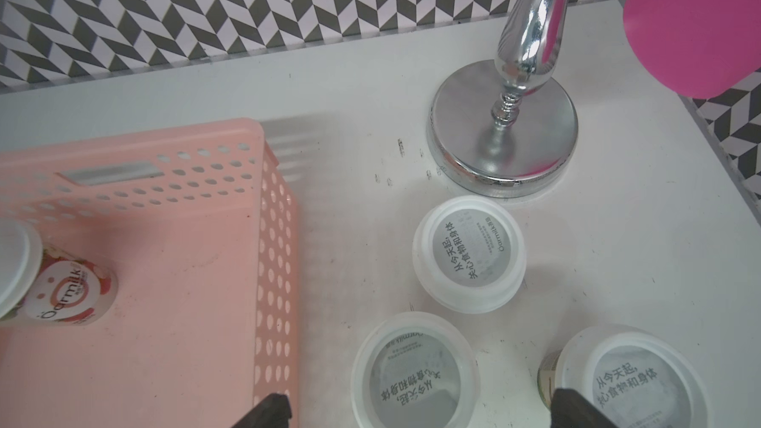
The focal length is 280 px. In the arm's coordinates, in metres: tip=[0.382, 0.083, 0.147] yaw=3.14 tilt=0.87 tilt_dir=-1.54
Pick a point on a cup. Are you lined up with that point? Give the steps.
Cup: at (413, 387)
Going straight down, the gripper lands at: (408, 389)
Gap right in the picture ≈ 0.003 m
Gap up in the picture ≈ 0.001 m
Picture right, in the arm's axes = (cos(yaw), sin(yaw)) = (cos(3.14), sin(3.14)) = (-1.000, 0.002)
Picture up, in the arm's axes = (-sin(yaw), cos(yaw)) = (-0.002, -1.000)
Move = gap right × picture right + gap up × picture up = 0.003 × (-1.000, 0.002) + 0.001 × (-0.002, -1.000) = (-0.003, -0.001) m
Target = tip + move = (0.382, 0.083) + (-0.003, -0.001) = (0.379, 0.082) m
Length of the move = √((-0.003)² + (-0.001)²) = 0.003 m
Lined up (within 0.02 m)? 0.003 < 0.02, so yes
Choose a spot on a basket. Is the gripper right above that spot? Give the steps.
Basket: at (272, 247)
Going straight down, the gripper lands at: (408, 389)
Gap right in the picture ≈ -0.095 m
Gap up in the picture ≈ 0.082 m
Picture right, in the arm's axes = (cos(yaw), sin(yaw)) = (cos(3.14), sin(3.14)) = (-1.000, 0.002)
Picture up, in the arm's axes = (-sin(yaw), cos(yaw)) = (-0.002, -1.000)
Move = gap right × picture right + gap up × picture up = -0.095 × (-1.000, 0.002) + 0.082 × (-0.002, -1.000) = (0.095, -0.082) m
Target = tip + move = (0.382, 0.083) + (0.095, -0.082) = (0.477, 0.001) m
Length of the move = √(0.095² + (-0.082)²) = 0.125 m
Lined up (within 0.02 m)? 0.125 ≥ 0.02, so no
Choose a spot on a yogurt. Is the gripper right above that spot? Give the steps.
Yogurt: at (67, 292)
Going straight down, the gripper lands at: (408, 389)
Gap right in the picture ≈ -0.251 m
Gap up in the picture ≈ 0.057 m
Picture right, in the arm's axes = (cos(yaw), sin(yaw)) = (cos(3.14), sin(3.14)) = (-1.000, 0.002)
Picture up, in the arm's axes = (-sin(yaw), cos(yaw)) = (-0.002, -1.000)
Move = gap right × picture right + gap up × picture up = -0.251 × (-1.000, 0.002) + 0.057 × (-0.002, -1.000) = (0.251, -0.058) m
Target = tip + move = (0.382, 0.083) + (0.251, -0.058) = (0.633, 0.025) m
Length of the move = √(0.251² + (-0.058)²) = 0.258 m
Lined up (within 0.02 m)? 0.258 ≥ 0.02, so no
